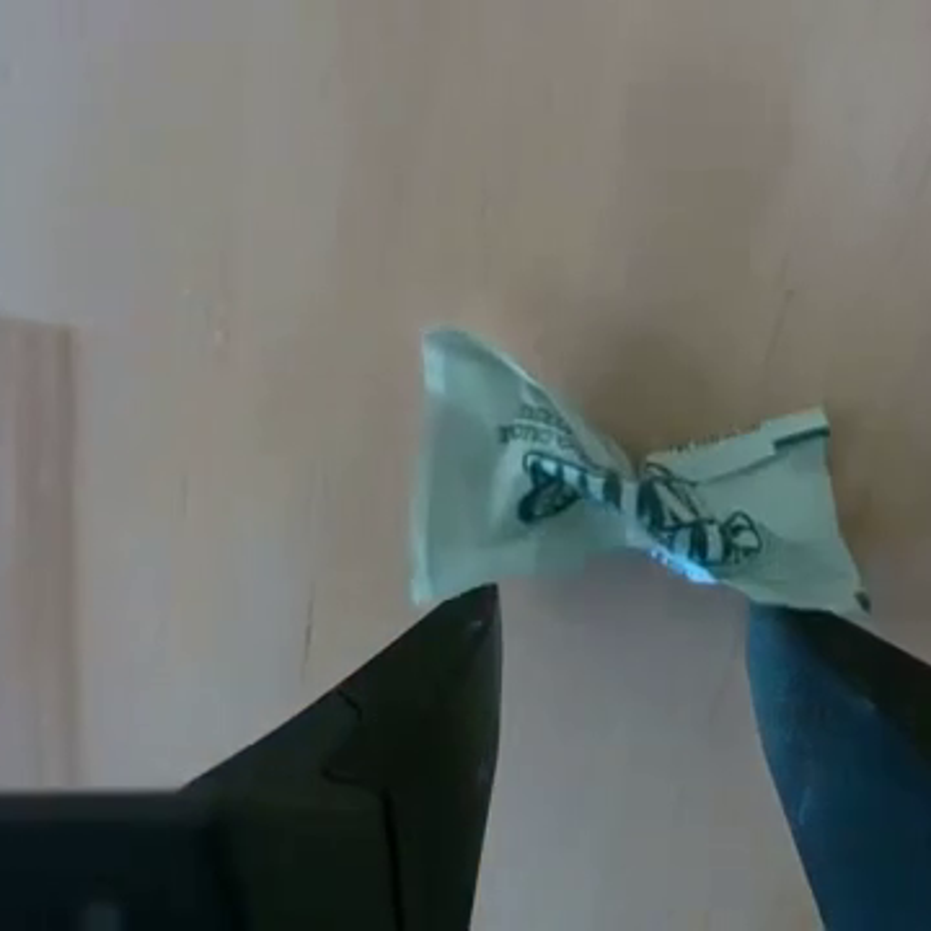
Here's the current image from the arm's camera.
**Question:** Is the pale green sachet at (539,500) left or right of the robot hand?
**Answer:** left

